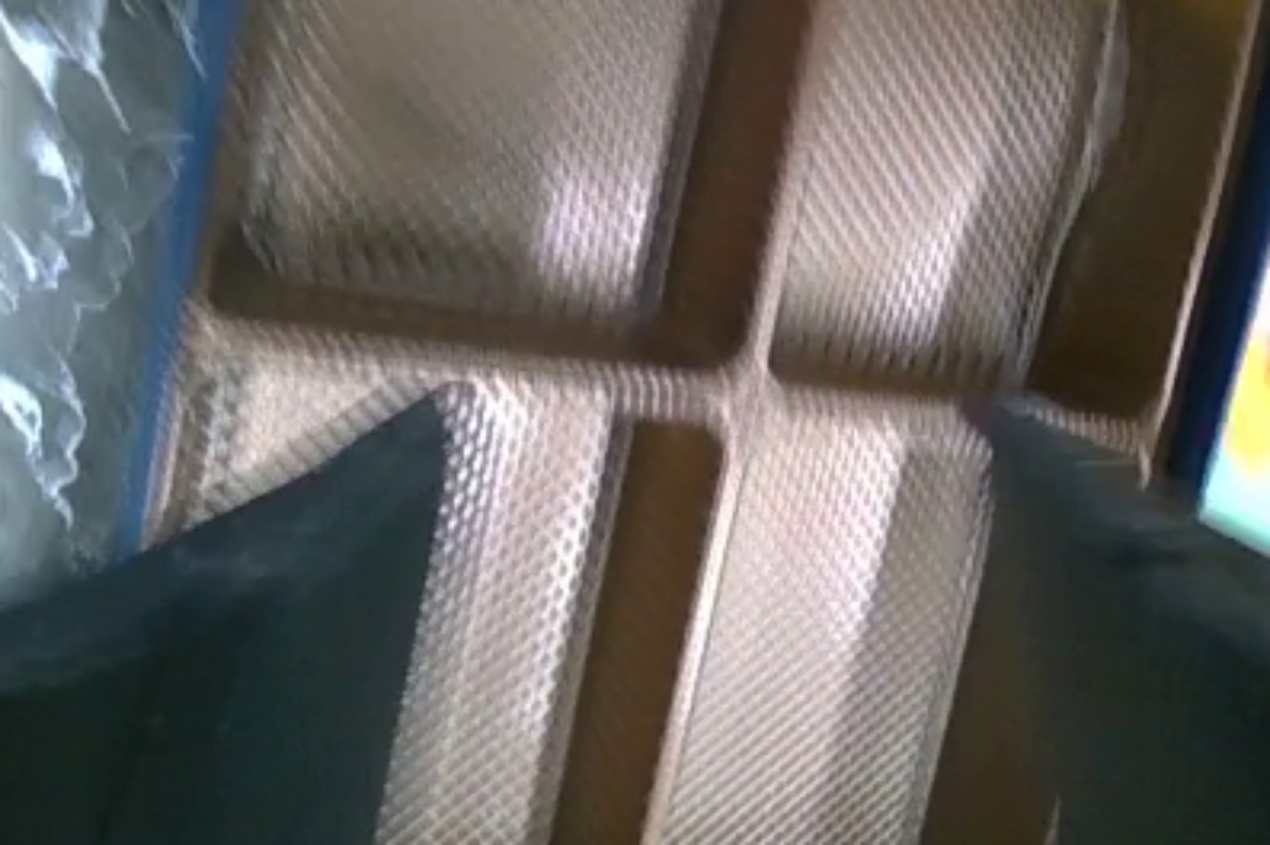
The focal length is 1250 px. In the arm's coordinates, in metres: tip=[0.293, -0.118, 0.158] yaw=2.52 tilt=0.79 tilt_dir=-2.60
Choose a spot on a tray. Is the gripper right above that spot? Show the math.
Tray: pixel (603, 155)
Spot straight below the gripper: (514, 259)
Gap right in the picture ~ 0.019 m
Gap up in the picture ~ 0.022 m
Picture right, in the arm's axes = (cos(yaw), sin(yaw)) = (cos(2.52), sin(2.52)) = (-0.813, 0.582)
Picture up, in the arm's axes = (-sin(yaw), cos(yaw)) = (-0.582, -0.813)
Move = gap right * picture right + gap up * picture up = 0.019 * (-0.813, 0.582) + 0.022 * (-0.582, -0.813) = (-0.028, -0.007) m
New position = tip + move = (0.293, -0.118) + (-0.028, -0.007) = (0.265, -0.125) m
Distance to move = sqrt((-0.028)**2 + (-0.007)**2) = 0.029 m
Lined up (within 0.02 m)? 0.029 >= 0.02, so no
